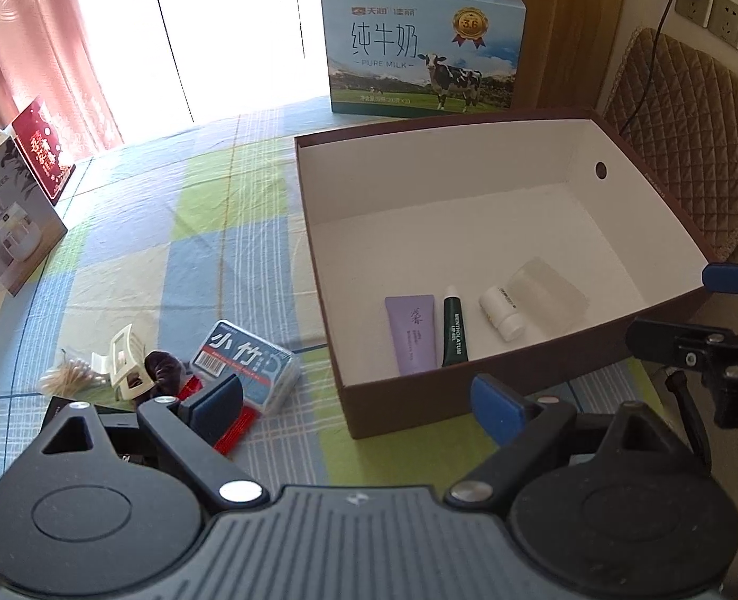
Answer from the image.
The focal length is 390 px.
Would you say point (514, 140) is behind point (183, 581), depth-wise, from the camera's view? Return a boolean.

true

Could you estimate how far point (271, 405) is from the camera (cm)?

roughly 30.3cm

Give the depth of point (573, 151) relative to the camera. Use cm.

roughly 41.5cm

At what distance from the camera does point (169, 150) appear (cm)?

roughly 54.1cm

What's the distance to point (165, 139) from the camera position (cm)?

roughly 56.3cm

how about point (640, 442), is it farther than 5.2cm from the camera
Return a boolean.

true

